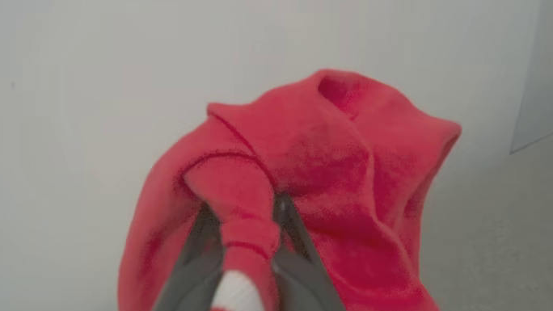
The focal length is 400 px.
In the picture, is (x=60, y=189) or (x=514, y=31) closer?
(x=60, y=189)

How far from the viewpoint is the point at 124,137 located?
0.450 meters

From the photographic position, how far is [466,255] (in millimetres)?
488

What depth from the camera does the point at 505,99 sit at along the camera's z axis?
29.29 inches

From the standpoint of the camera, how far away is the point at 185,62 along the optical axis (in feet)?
1.400

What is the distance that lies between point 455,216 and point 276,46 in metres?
0.322

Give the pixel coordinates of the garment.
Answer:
(353, 182)

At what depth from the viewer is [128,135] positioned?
17.69 inches

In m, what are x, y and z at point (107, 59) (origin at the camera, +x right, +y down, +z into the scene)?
(-0.171, -0.098, 0.387)

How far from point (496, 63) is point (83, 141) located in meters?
0.639

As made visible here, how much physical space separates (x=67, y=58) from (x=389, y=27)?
391mm

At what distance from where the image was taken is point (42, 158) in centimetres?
42.1

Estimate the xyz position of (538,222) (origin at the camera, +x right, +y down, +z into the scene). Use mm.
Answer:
(323, 82, 504)

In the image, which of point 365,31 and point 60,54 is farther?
point 365,31

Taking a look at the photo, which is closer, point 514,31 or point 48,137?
point 48,137

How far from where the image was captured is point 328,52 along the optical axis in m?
0.505

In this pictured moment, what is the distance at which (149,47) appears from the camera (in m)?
0.399

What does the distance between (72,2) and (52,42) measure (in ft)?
0.144
